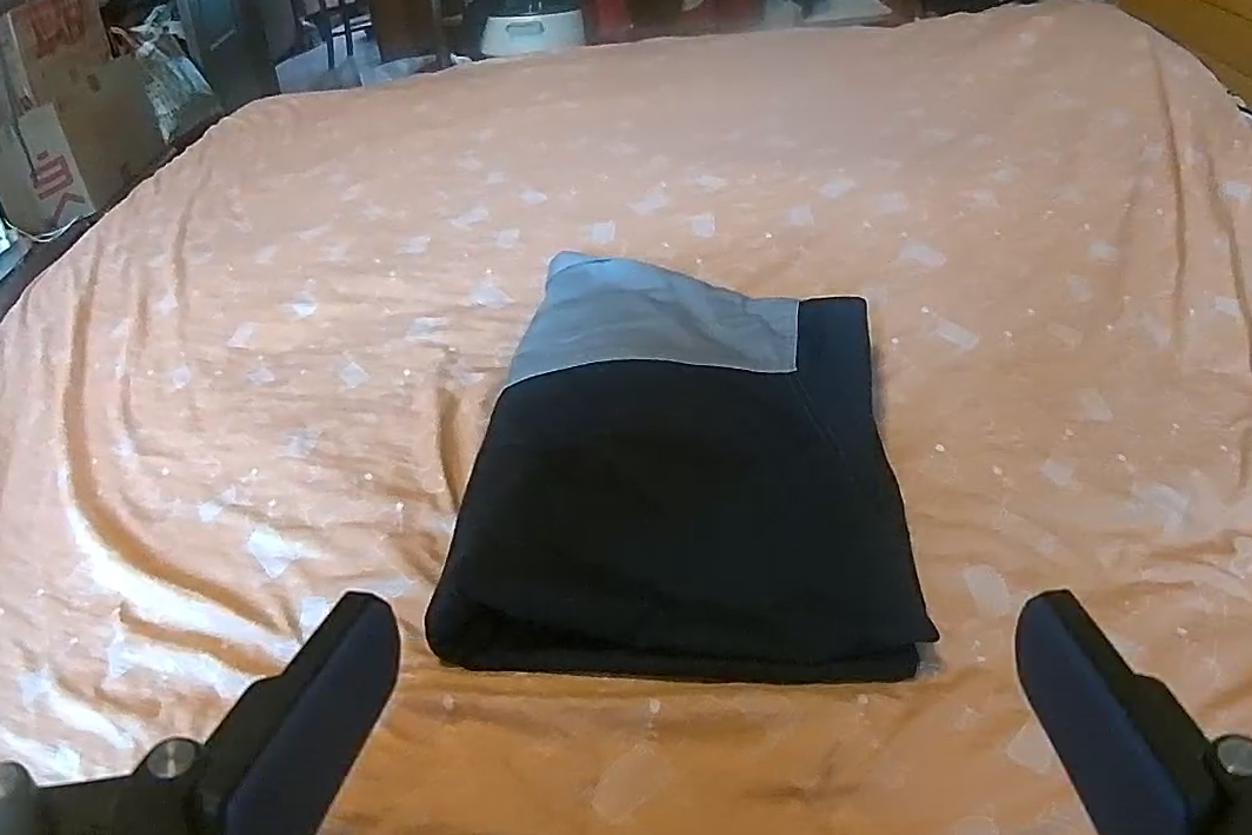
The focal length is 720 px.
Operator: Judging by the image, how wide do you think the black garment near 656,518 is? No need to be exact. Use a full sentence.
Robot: The breadth of the black garment near 656,518 is about 0.25 m.
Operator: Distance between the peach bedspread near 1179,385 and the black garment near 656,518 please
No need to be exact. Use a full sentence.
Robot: A straight line from the peach bedspread near 1179,385 to the black garment near 656,518 would be 0.42 m long.
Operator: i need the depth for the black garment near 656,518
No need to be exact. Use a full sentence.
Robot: The depth of the black garment near 656,518 is 0.38 m.
